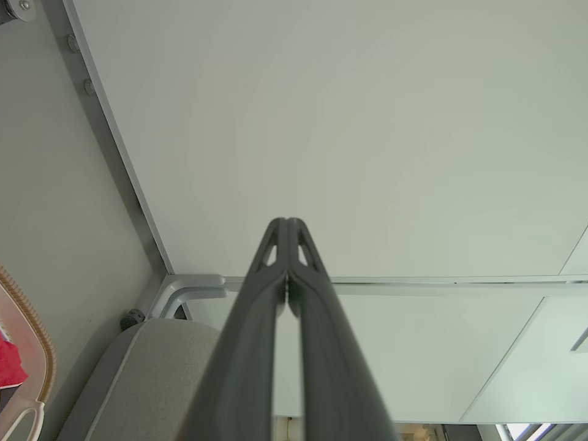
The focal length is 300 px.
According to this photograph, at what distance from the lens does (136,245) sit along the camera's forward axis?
85.5 centimetres

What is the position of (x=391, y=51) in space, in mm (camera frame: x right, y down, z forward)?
(177, -307, 540)

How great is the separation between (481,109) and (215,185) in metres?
0.593

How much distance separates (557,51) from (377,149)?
34.9 cm

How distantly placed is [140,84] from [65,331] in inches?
21.32

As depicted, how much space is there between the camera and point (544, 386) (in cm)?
121.9

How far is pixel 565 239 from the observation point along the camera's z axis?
0.786m

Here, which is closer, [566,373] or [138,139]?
[138,139]

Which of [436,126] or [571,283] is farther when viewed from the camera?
[571,283]

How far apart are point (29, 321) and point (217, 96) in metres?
0.493

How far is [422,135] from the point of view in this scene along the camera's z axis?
0.633 metres

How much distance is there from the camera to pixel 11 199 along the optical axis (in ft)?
1.559

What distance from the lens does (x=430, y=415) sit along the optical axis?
1.427 metres

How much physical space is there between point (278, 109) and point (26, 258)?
55.6cm

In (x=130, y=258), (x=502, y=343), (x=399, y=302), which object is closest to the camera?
(x=130, y=258)

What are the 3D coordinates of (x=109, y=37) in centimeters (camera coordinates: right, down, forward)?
(-35.2, -35.1, 53.3)

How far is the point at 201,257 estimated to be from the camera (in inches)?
34.92

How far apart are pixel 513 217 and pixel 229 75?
73.9 cm

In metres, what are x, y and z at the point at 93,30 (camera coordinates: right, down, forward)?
(-0.382, -0.364, 0.526)

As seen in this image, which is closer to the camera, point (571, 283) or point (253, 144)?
point (253, 144)

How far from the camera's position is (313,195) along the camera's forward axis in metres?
0.742

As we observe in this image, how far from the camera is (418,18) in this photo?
0.505 metres

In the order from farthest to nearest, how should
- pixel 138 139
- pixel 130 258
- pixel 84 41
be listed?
pixel 130 258 → pixel 138 139 → pixel 84 41
